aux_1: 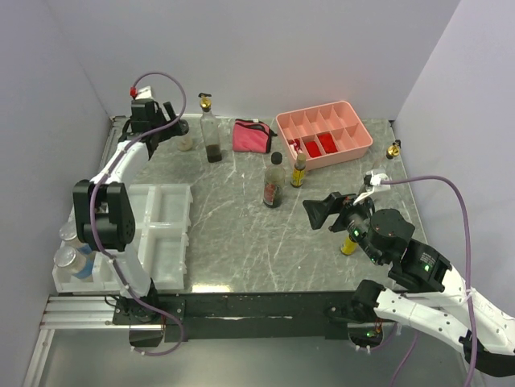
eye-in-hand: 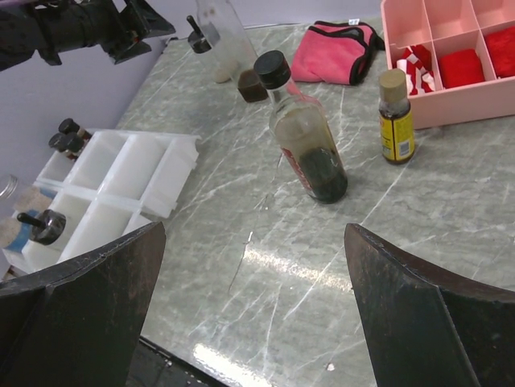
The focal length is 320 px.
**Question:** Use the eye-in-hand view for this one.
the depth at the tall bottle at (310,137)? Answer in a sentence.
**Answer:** I'd estimate 35.1 cm.

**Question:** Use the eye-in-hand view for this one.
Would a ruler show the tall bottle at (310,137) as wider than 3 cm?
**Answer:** yes

